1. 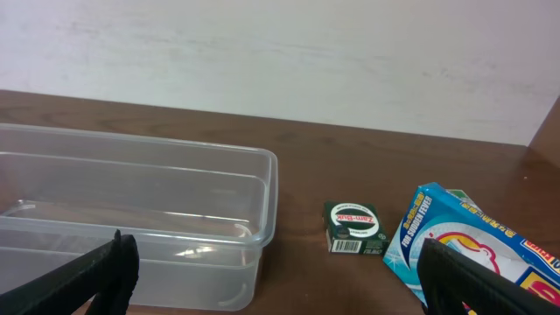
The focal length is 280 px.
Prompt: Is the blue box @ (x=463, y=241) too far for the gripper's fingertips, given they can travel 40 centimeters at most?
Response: Nope

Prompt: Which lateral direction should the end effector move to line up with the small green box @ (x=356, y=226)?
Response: Right

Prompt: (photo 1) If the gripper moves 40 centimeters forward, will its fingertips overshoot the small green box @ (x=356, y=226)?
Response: Yep

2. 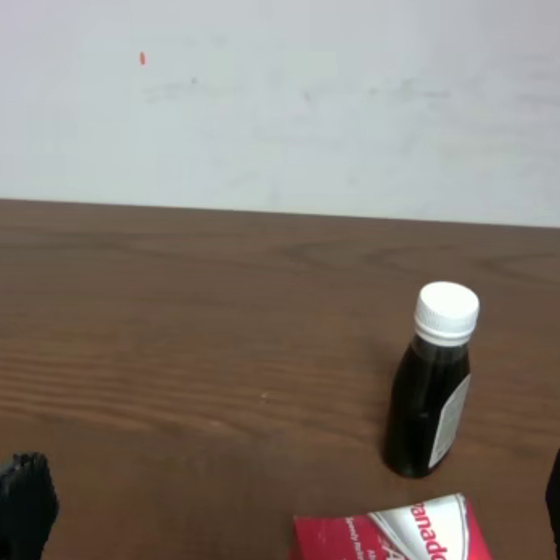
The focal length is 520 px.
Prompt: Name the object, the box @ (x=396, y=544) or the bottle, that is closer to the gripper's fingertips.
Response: The box

